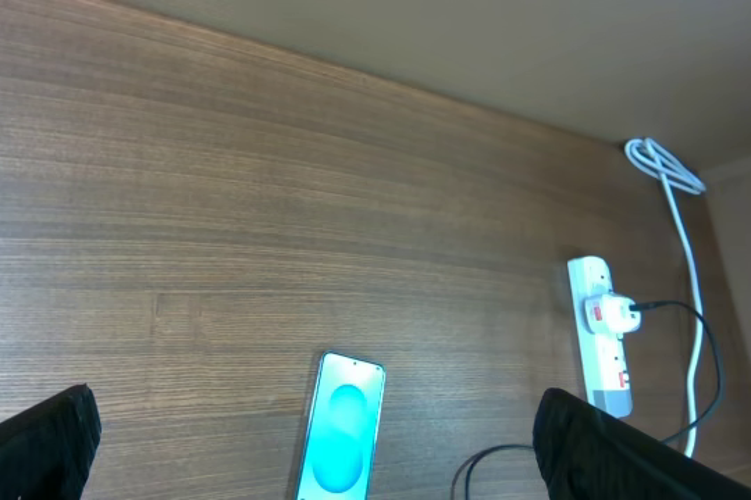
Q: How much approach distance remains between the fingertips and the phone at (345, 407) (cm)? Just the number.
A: 24.3
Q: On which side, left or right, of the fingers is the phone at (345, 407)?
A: right
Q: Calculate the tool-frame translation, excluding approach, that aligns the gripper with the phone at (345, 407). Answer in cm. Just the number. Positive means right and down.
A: [2.1, 24.4]
